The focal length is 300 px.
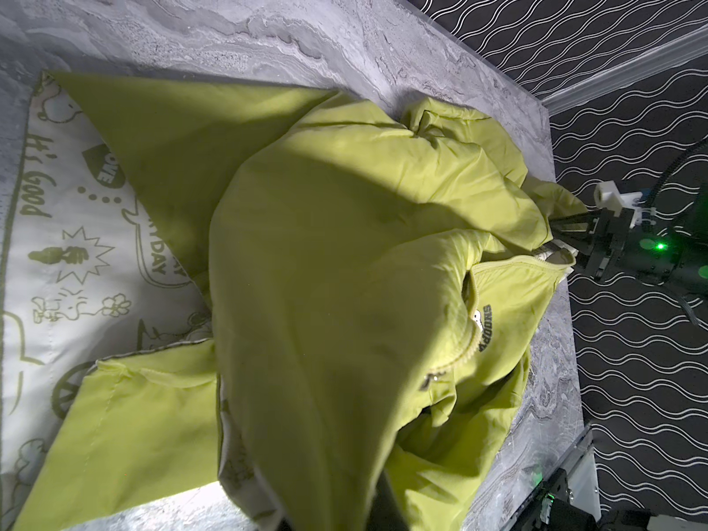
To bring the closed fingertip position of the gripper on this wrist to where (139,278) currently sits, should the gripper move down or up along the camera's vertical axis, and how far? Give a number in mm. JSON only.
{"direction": "up", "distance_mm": 38}

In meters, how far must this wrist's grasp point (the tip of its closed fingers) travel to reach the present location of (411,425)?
0.207

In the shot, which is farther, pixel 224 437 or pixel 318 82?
pixel 318 82

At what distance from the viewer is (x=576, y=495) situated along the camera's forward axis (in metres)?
0.635

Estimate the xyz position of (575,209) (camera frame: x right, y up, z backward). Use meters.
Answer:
(0.343, 0.082, -0.462)

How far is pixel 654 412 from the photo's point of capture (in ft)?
2.102

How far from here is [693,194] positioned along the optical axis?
585 millimetres

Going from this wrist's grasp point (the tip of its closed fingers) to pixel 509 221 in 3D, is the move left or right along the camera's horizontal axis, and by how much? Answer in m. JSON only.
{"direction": "right", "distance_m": 0.206}

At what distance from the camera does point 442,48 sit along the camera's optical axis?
1.468ft

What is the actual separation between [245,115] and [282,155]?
46mm

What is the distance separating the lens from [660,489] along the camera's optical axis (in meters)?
0.638

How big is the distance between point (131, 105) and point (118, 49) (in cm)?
4.5

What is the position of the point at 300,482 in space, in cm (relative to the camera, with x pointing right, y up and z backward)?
(-1.6, -6.0, -9.1)

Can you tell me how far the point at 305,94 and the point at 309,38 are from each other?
0.068 meters

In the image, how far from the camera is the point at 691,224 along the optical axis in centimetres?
38.2

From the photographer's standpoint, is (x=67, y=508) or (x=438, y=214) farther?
(x=438, y=214)

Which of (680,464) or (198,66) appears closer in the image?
(198,66)

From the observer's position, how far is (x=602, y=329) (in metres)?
0.704

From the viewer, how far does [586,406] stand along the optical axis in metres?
0.732

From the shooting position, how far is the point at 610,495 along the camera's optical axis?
70.3 centimetres

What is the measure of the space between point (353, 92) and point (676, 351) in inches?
30.70

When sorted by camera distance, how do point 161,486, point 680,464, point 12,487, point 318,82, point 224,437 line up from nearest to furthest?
point 224,437
point 12,487
point 161,486
point 318,82
point 680,464

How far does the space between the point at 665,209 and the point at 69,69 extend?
3.046 ft

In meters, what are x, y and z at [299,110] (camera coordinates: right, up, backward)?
(-0.051, 0.135, -0.270)

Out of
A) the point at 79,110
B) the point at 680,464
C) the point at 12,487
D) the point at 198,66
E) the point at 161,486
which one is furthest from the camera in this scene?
the point at 680,464

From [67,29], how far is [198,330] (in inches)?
7.94

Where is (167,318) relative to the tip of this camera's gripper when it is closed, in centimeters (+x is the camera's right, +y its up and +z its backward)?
(-12.8, 1.1, -11.1)
